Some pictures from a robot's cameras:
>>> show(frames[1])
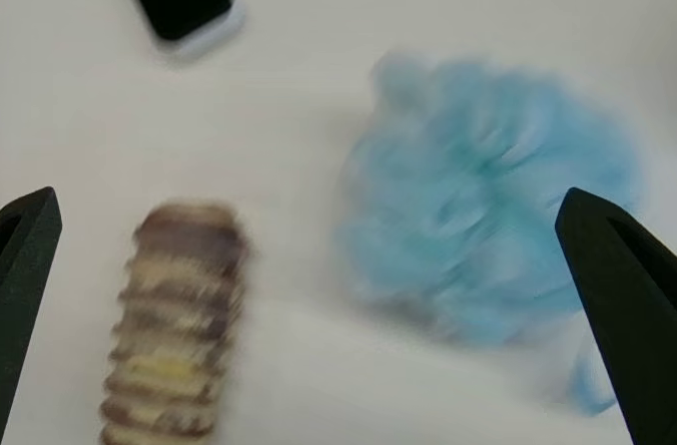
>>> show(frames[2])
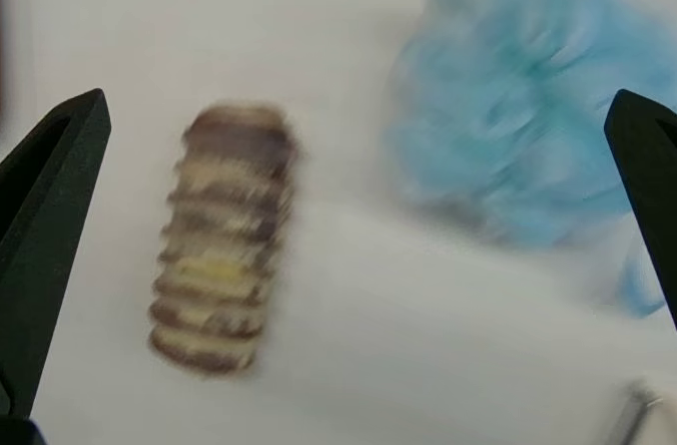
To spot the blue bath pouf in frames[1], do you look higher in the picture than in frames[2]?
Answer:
no
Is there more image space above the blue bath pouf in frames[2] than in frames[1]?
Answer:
no
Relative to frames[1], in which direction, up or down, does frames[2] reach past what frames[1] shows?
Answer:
down
